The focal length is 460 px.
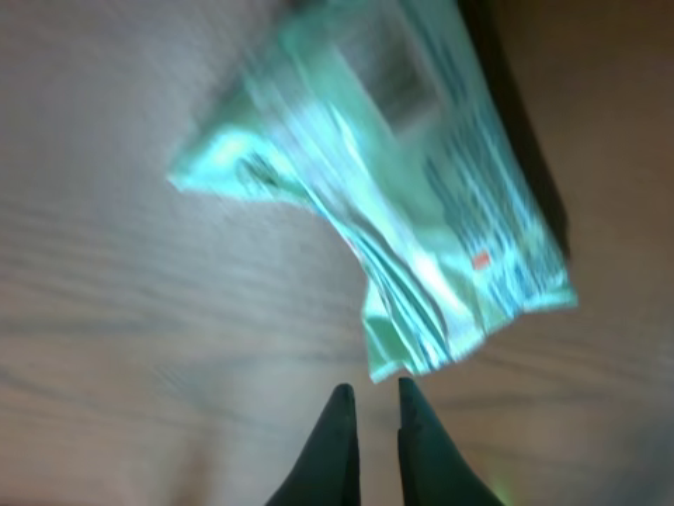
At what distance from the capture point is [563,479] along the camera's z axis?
26.5cm

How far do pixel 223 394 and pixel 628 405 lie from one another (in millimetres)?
197

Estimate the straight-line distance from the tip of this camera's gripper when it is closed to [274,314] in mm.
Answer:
91

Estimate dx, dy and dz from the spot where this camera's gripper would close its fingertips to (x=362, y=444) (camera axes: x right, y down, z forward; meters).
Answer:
(0.009, 0.068, 0.148)

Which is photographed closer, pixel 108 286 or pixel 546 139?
pixel 546 139

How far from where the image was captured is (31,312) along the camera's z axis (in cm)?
18.4

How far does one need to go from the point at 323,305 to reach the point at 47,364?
0.416 feet

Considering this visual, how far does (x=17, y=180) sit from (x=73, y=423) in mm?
142

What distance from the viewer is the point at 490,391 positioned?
0.210 m

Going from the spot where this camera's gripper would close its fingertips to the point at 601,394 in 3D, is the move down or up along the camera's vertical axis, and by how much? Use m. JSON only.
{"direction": "down", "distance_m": 0.033}

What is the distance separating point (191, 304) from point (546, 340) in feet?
0.477

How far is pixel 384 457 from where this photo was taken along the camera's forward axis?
25.1 centimetres

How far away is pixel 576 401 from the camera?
0.702ft

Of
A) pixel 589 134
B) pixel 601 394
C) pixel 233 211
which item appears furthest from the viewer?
pixel 601 394

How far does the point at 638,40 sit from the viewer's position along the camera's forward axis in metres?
0.112

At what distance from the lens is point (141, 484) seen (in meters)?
0.275

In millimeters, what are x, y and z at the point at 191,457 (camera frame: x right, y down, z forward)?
(-79, 112, 254)

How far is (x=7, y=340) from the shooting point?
0.638 ft

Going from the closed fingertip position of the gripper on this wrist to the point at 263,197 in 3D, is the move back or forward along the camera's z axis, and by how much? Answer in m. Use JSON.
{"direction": "forward", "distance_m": 0.052}

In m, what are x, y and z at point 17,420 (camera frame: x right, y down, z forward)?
(-0.157, 0.083, 0.233)

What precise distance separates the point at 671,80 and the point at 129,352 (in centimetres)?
21.5

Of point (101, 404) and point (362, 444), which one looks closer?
point (101, 404)

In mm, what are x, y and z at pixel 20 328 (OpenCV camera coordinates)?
(-126, 30, 189)

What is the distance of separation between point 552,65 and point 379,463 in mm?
219

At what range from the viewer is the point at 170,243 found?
0.160 meters

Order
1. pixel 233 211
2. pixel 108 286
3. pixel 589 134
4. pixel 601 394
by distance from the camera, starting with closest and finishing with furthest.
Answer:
pixel 589 134, pixel 233 211, pixel 108 286, pixel 601 394
